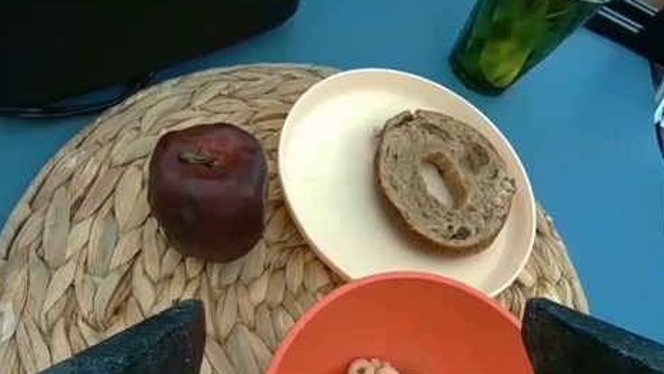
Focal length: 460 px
1. What would you say the width of the smooth dark red fruit at (x=209, y=167) is? Answer in a sentence.
That'd be about 53 mm.
2. Looking at this photo, what's the depth of the smooth dark red fruit at (x=209, y=167)? Tell me briefly.
Maybe 208 mm.
3. depth of the bowl at (x=411, y=320)
Tell me briefly.
About 235 mm.
4. Give an estimate of the distance between the smooth dark red fruit at (x=209, y=167) and the bowl at (x=411, y=320). Tell me briefly.
roughly 124 mm
